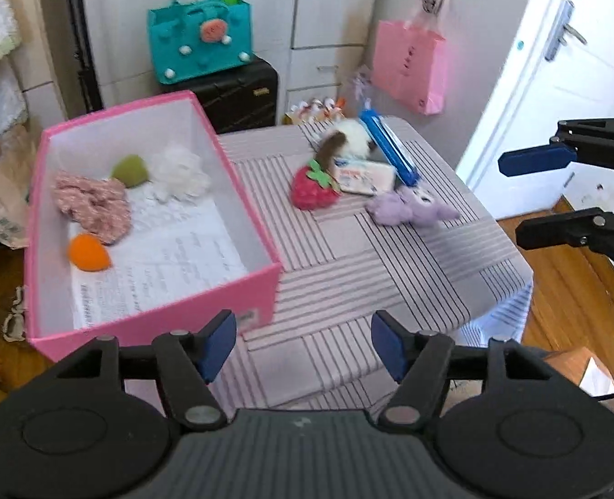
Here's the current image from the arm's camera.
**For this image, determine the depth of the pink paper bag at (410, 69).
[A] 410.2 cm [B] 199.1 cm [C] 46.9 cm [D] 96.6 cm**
D

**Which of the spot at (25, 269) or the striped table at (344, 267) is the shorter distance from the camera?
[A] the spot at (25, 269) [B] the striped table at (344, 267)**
B

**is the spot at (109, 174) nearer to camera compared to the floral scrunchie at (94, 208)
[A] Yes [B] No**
B

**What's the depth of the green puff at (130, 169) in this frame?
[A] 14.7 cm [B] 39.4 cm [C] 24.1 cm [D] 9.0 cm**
B

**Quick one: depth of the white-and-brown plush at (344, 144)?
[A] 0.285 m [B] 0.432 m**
B

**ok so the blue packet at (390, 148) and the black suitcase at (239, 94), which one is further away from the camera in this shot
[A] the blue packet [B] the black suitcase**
B

